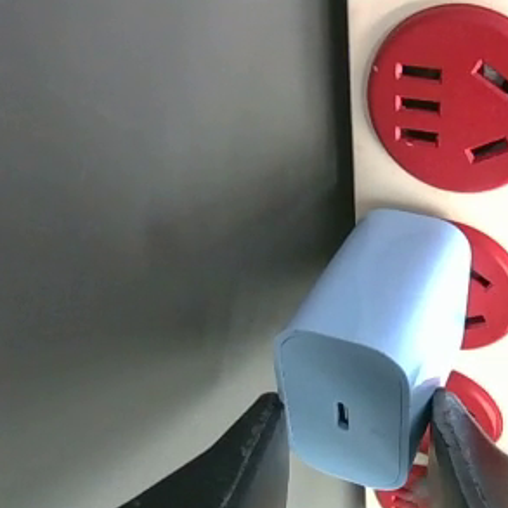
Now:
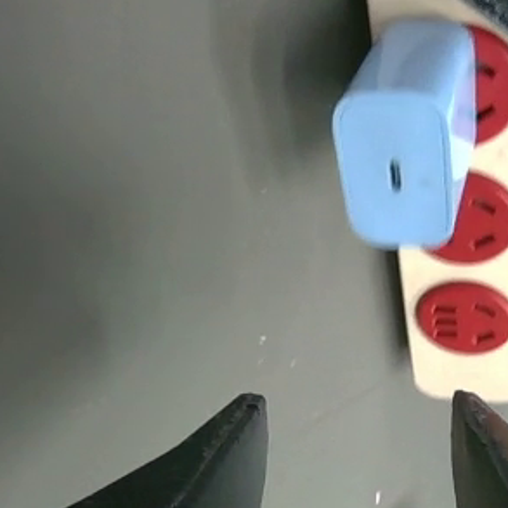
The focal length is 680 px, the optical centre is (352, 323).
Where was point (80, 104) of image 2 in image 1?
[140, 377]
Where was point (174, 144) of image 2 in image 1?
[215, 396]
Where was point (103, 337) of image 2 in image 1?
out of view
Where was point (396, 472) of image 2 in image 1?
out of view
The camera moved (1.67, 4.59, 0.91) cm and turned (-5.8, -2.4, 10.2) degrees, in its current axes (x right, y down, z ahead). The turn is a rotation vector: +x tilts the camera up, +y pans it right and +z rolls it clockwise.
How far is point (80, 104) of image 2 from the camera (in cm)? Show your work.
In image 1: (140, 377)
Lens distortion: small
Corrected for the turn = (140, 377) rotated by (5.8, 2.4, -10.2) degrees = (178, 342)
Shift in y = 342 - 104 = 238 px
Pixels from centre = 342 - 323 = 19 px
Depth = (focal length * move down - pixels from centre * move ahead) / shift = (680 * 4.59 - 19 * 0.91) / 238 = (3121.2 - 17.29) / 238 = 3103.91 / 238 = 13.0 cm
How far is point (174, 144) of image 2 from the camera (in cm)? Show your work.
In image 1: (215, 396)
Lens distortion: small
Corrected for the turn = (215, 396) rotated by (5.8, 2.4, -10.2) degrees = (254, 347)
Shift in y = 347 - 144 = 203 px
Pixels from centre = 347 - 323 = 24 px
Depth = (focal length * move down - pixels from centre * move ahead) / shift = (680 * 4.59 - 24 * 0.91) / 203 = (3121.2 - 21.84) / 203 = 3099.36 / 203 = 15.3 cm
